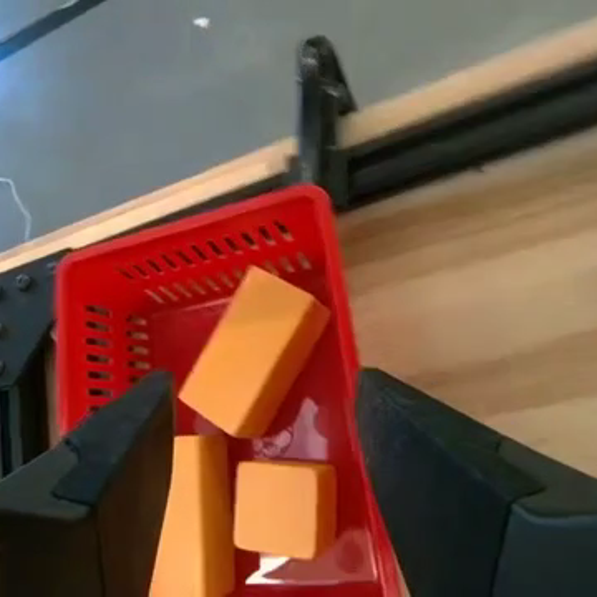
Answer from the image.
Would the gripper have to move left or right to meet the red tray at (88, 299)? Tell me briefly. Left.
How far in front of the end effector tip, along its axis, is the red tray at (88, 299), in cm? Tell me briefly. 12.0 cm ahead.
